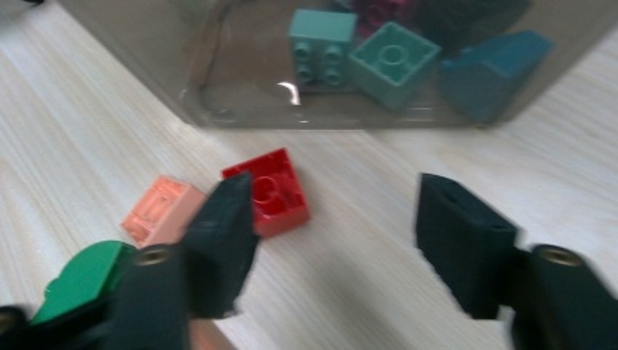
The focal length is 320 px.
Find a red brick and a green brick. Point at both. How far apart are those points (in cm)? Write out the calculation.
Red brick: at (270, 191), depth ≈ 14.4 cm
Green brick: at (77, 280), depth ≈ 12.3 cm
Offset in the image plane ≈ 8.0 cm
Depth offset = 14.4 − 12.3 = 2.1 cm
Distance = √(offset in the image plane² + depth offset²) = √(8.0² + 2.1²) = 8.3 cm
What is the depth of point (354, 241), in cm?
14.9
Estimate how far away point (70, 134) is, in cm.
19.6
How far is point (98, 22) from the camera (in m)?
0.11
